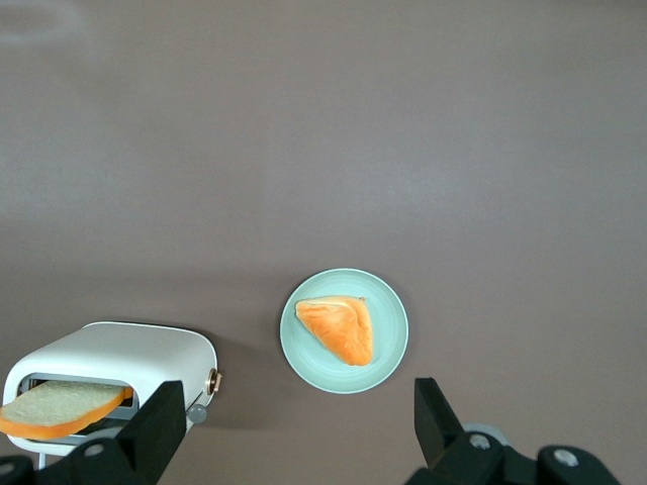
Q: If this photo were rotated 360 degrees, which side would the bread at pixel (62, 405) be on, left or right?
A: left
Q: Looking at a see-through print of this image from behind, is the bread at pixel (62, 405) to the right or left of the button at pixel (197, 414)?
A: right
